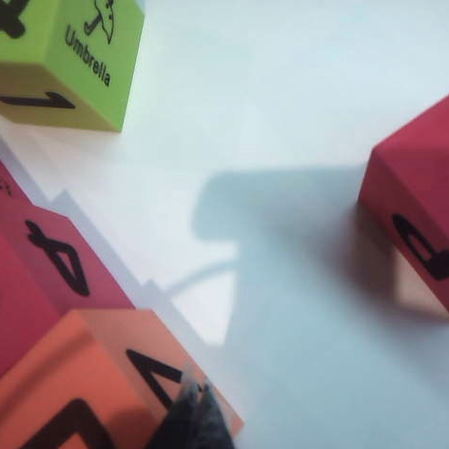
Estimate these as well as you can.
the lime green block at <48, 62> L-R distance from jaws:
left by 5 centimetres
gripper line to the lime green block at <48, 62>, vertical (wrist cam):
up by 6 centimetres
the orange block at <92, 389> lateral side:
left
